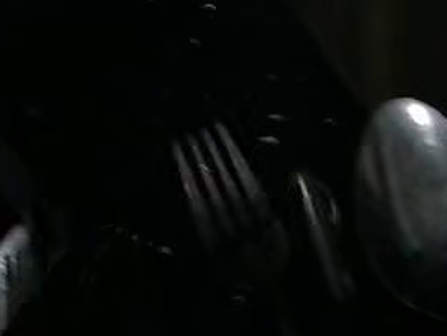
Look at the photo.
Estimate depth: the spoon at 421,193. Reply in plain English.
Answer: The distance from the camera to the spoon at 421,193 is 7.2 in.
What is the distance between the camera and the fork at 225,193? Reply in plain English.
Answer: The image puts the fork at 225,193 at a depth of 8.9 in.
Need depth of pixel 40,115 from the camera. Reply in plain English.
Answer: The camera is separated from pixel 40,115 by 11.4 in.
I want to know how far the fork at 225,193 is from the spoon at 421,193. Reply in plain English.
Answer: Measured point to point, the fork at 225,193 and the spoon at 421,193 are 2.8 in apart.
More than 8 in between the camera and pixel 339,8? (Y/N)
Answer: Y
